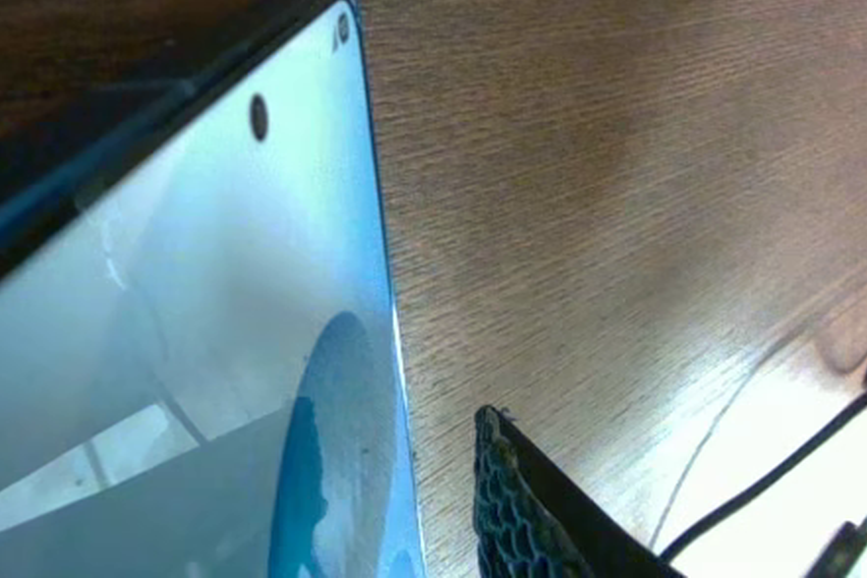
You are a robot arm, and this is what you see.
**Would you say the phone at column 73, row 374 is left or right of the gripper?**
left

